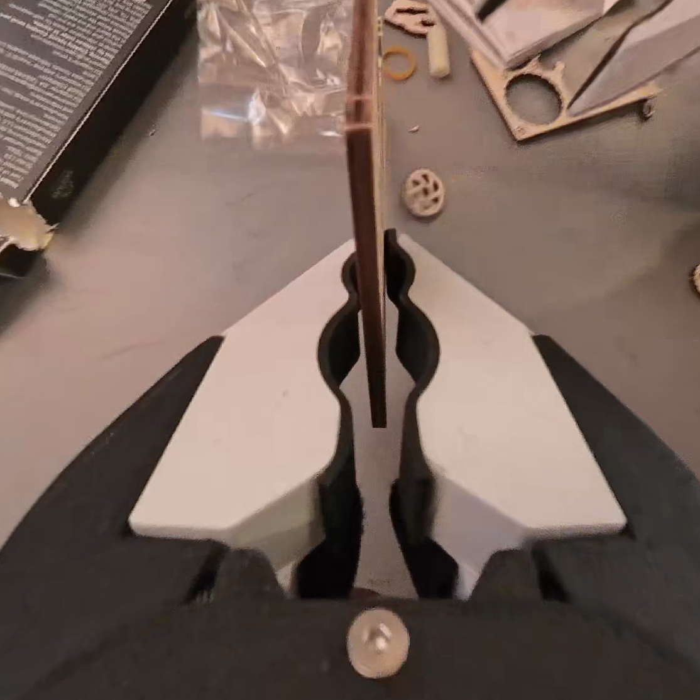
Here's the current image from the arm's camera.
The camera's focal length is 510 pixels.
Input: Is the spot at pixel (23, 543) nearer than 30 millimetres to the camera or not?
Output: No
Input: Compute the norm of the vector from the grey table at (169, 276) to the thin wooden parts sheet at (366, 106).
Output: About 16.3 centimetres.
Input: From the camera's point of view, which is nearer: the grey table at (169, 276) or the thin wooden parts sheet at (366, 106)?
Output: That would be the thin wooden parts sheet.
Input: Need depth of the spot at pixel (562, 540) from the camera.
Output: 6.4 centimetres.
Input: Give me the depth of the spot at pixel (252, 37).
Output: It's about 23.4 centimetres away.
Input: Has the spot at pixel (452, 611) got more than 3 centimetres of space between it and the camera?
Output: Yes
